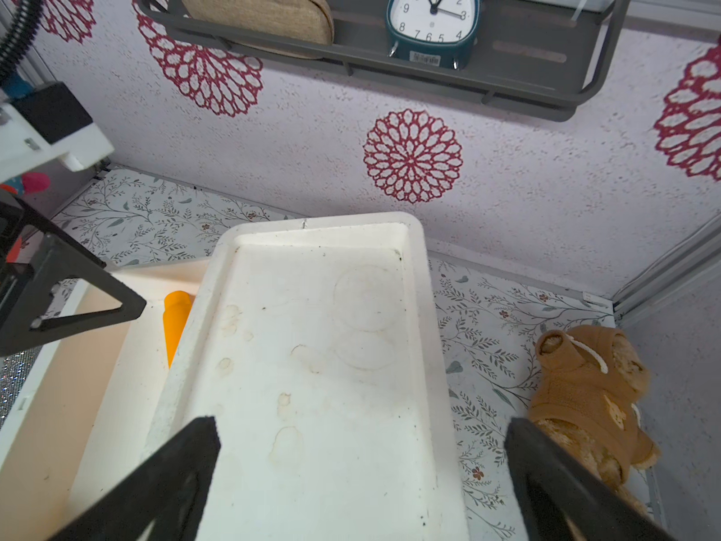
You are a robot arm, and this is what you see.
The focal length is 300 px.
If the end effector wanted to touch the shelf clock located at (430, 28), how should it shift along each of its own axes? Right by 6.2 cm, then up by 14.6 cm, then forward by 28.4 cm
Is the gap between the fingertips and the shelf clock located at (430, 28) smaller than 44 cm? Yes
